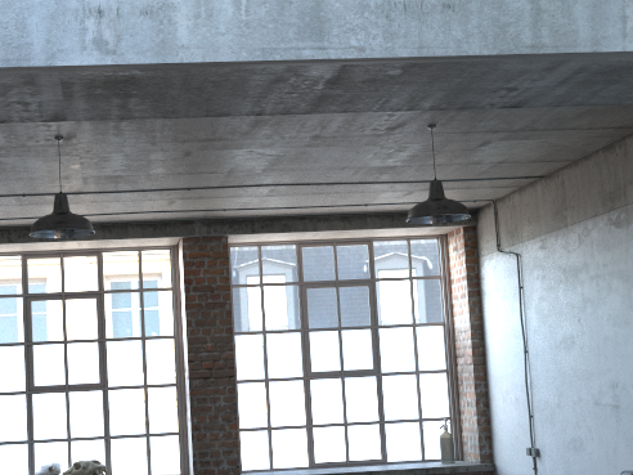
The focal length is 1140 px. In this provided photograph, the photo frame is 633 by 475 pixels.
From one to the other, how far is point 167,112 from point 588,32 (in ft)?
7.21

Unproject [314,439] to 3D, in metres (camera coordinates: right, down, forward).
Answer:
(-0.03, 2.53, 14.29)

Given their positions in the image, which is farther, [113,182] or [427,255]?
[427,255]

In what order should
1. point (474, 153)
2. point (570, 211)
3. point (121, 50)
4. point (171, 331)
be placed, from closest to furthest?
point (121, 50) → point (474, 153) → point (570, 211) → point (171, 331)

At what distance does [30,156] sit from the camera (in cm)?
930

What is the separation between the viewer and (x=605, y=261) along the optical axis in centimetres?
1065

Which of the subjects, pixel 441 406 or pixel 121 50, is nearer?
pixel 121 50

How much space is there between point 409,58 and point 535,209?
704 cm

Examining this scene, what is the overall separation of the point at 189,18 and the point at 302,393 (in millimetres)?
9524

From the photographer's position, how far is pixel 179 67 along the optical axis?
535 centimetres

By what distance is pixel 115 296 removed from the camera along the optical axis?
46.2 ft

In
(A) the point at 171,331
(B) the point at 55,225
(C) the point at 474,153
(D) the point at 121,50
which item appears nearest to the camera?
(D) the point at 121,50

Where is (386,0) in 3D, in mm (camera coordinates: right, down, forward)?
(326, -1117, 5483)

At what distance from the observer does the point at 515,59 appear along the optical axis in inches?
223

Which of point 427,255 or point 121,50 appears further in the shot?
point 427,255

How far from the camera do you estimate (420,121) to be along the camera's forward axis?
9061 mm

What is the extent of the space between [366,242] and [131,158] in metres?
5.53

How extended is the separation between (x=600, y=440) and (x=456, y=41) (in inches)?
251

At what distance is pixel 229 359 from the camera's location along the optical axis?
13453 mm

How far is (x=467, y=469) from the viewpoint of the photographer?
44.9ft

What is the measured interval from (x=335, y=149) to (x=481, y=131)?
1245 millimetres

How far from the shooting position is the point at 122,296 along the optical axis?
1409 cm

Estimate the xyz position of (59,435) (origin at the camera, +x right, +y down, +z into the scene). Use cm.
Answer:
(-315, 243, 1373)
